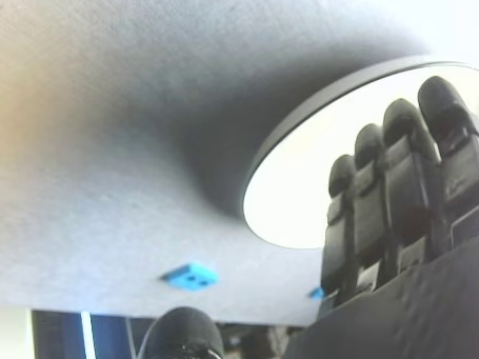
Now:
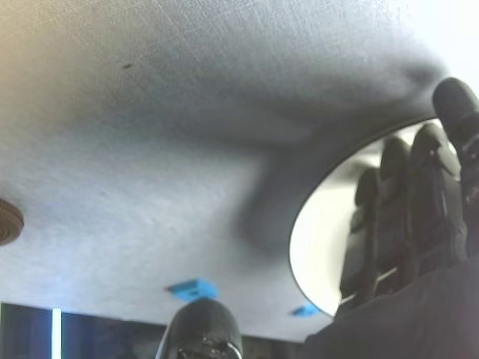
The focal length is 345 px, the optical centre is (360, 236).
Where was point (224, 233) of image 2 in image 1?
[198, 208]
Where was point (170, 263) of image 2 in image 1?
[155, 248]
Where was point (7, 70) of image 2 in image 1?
out of view
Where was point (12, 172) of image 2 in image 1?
out of view
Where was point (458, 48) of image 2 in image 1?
out of view
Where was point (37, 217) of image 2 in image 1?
out of view
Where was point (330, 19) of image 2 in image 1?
out of view
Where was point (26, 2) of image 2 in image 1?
out of view
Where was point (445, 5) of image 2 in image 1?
out of view
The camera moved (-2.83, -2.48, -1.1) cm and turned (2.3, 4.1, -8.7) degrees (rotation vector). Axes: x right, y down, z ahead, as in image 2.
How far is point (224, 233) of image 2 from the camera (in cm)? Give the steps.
Same point in image 1: (198, 208)
Lens distortion: small
Corrected for the turn = (198, 208) rotated by (-2.3, -4.1, 8.7) degrees = (173, 194)
Parallax in x = 173 - 224 = -51 px
Pixels from centre = 173 - 360 = -187 px
Depth = (focal length * move right - pixels from centre * move ahead) / parallax = (345 * (-2.83) - (-187) * (-1.1)) / (-51) = (-976.35 - 205.7) / (-51) = -1182.05 / (-51) = 23.2 cm
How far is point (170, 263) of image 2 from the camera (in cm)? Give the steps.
Same point in image 1: (155, 248)
Lens distortion: small
Corrected for the turn = (155, 248) rotated by (-2.3, -4.1, 8.7) degrees = (120, 228)
Parallax in x = 120 - 170 = -50 px
Pixels from centre = 120 - 360 = -240 px
Depth = (focal length * move right - pixels from centre * move ahead) / parallax = (345 * (-2.83) - (-240) * (-1.1)) / (-50) = (-976.35 - 264) / (-50) = -1240.35 / (-50) = 24.8 cm
